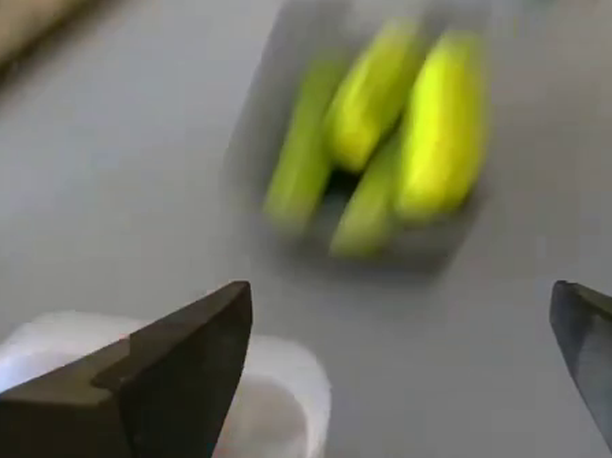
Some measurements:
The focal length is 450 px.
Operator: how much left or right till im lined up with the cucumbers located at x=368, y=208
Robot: Left 8 millimeters.
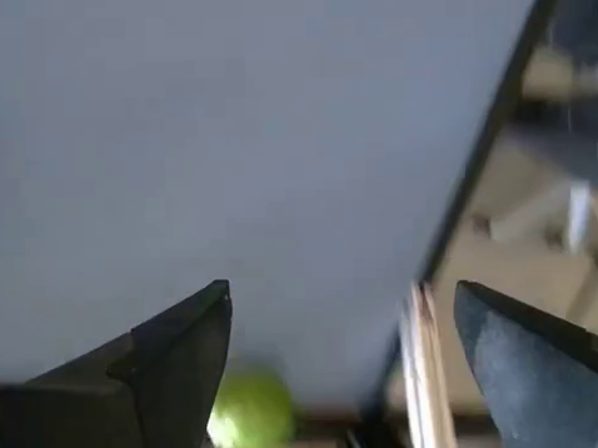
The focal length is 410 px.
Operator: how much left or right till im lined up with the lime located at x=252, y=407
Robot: Left 45 millimeters.
